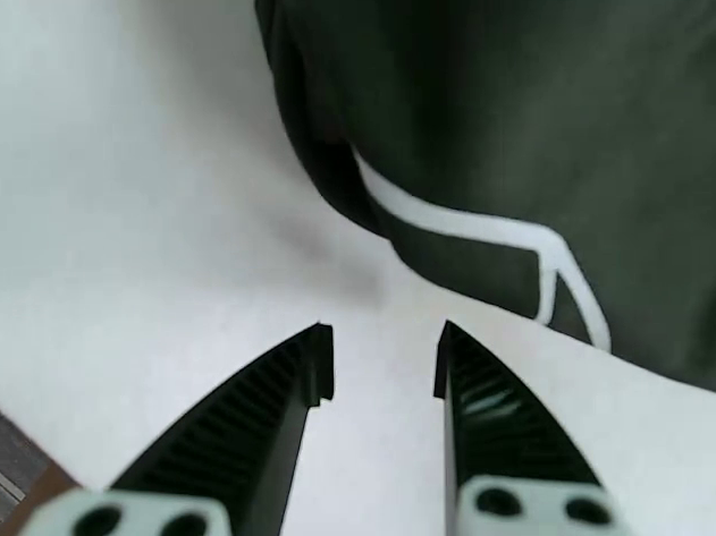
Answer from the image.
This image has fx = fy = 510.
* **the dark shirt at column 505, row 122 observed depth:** 65 mm
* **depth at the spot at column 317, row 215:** 129 mm
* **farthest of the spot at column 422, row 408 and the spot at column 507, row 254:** the spot at column 422, row 408
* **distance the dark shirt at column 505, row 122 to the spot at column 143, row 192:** 95 mm
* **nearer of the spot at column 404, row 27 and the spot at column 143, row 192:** the spot at column 404, row 27
